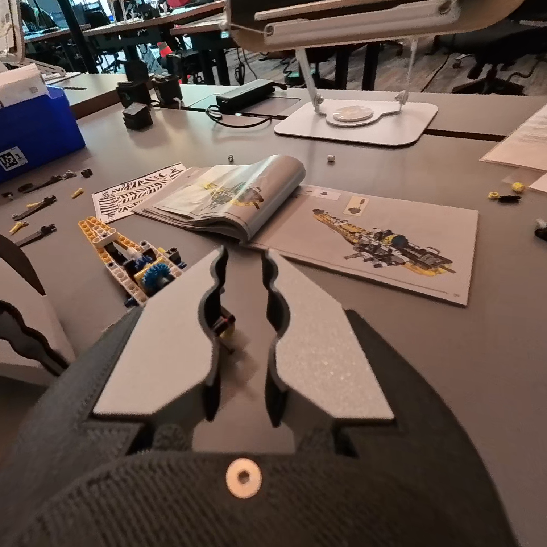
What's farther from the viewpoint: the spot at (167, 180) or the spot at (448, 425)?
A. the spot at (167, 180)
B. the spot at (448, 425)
A
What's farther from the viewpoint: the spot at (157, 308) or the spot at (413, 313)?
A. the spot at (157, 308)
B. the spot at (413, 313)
B
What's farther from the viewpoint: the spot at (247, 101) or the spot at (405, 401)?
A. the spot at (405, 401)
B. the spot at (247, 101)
B
